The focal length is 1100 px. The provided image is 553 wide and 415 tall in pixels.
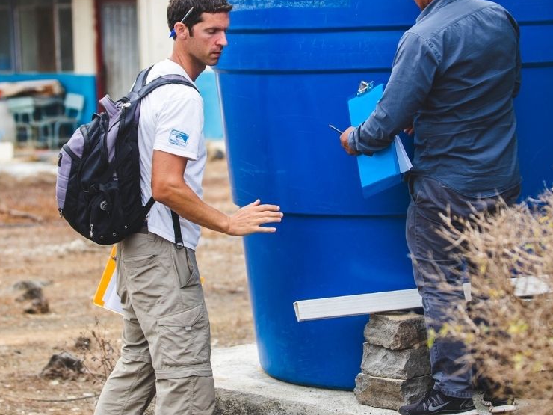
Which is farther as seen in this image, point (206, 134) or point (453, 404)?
point (206, 134)

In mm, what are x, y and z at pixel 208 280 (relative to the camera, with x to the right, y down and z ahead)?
(-509, 545, 8270)

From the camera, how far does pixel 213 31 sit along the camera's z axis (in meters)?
3.57

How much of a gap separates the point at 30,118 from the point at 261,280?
14.2 m

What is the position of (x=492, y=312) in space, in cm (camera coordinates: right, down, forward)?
(53, 26, 271)

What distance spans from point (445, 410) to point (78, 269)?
5538 mm

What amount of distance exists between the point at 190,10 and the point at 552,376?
1.70 m

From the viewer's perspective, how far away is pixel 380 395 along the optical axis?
3.71 meters

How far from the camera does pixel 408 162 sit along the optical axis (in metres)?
3.50

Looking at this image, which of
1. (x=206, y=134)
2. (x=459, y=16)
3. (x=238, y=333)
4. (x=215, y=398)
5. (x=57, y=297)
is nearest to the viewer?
(x=459, y=16)

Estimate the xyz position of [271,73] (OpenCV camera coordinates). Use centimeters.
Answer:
(-2, -46, 382)

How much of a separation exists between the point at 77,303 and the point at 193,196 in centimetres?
427

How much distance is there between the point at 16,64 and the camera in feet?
63.2

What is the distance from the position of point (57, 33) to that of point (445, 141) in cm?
1612

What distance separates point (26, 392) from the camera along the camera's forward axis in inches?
217

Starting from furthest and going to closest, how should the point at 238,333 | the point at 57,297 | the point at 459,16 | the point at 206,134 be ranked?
the point at 206,134 → the point at 57,297 → the point at 238,333 → the point at 459,16

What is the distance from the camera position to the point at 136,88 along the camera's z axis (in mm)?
3634

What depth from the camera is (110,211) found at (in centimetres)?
353

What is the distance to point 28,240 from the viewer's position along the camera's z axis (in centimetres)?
986

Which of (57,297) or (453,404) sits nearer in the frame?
(453,404)

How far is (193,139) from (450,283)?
0.93 meters

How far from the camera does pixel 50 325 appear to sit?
22.9 ft

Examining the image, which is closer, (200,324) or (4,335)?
(200,324)
